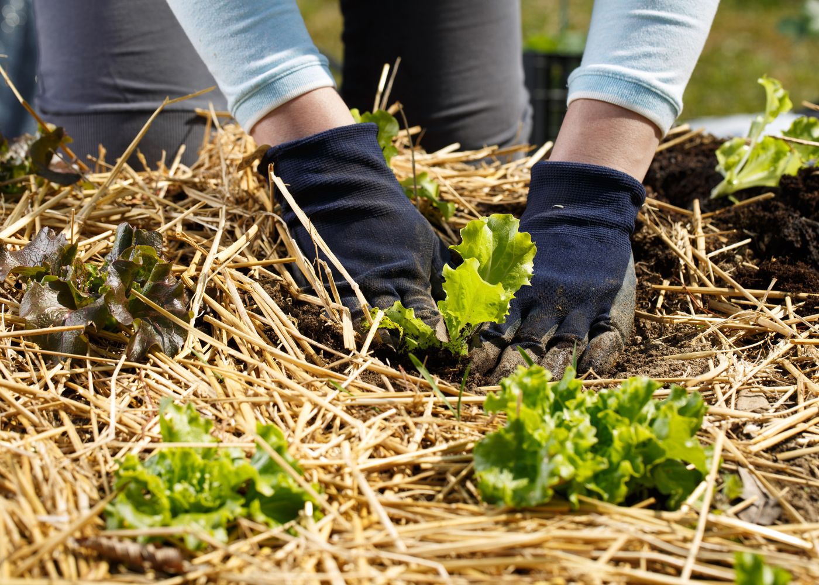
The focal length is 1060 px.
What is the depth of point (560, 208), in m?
0.810
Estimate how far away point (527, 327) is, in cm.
76.4
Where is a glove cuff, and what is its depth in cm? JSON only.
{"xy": [325, 155], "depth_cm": 81.0}
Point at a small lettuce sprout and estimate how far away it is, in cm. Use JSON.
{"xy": [589, 441], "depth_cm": 60.2}
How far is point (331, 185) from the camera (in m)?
0.808
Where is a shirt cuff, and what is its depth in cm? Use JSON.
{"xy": [624, 94], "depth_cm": 79.6}
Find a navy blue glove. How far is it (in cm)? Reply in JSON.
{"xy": [571, 273], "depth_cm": 77.8}
